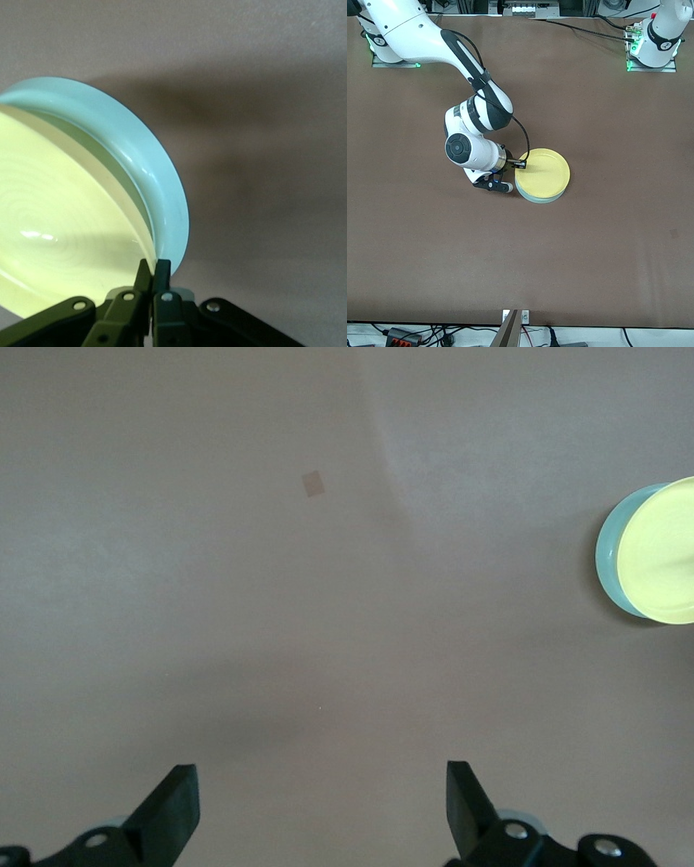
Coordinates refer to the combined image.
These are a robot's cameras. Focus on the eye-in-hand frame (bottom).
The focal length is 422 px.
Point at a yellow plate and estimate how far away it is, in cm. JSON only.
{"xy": [673, 551], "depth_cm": 54.1}
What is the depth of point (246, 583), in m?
0.569
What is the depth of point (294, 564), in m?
0.566
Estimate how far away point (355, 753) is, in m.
0.599
